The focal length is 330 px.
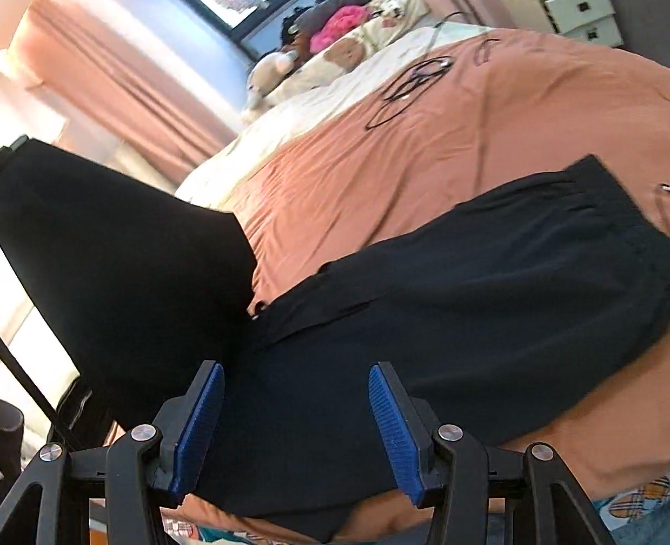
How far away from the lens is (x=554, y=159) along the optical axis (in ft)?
0.900

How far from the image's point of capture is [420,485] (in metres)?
0.065

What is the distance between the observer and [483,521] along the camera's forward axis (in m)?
0.049

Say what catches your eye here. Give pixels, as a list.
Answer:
- orange bed cover (490, 136)
- black pants (463, 309)

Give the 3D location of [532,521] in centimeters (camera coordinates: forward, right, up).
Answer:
(4.8, 4.4, -5.0)

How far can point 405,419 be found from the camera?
3.30 inches

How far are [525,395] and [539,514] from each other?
0.444ft

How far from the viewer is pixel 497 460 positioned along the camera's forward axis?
7.1 centimetres

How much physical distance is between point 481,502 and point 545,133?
0.376m

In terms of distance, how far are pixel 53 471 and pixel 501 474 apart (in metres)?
0.106

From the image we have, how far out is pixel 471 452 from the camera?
0.226ft

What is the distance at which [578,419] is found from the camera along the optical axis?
0.462 feet

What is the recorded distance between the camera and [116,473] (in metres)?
0.053

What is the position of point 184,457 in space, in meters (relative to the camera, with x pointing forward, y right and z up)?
(0.066, -0.034, -0.043)

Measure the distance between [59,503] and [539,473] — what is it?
10.7 cm
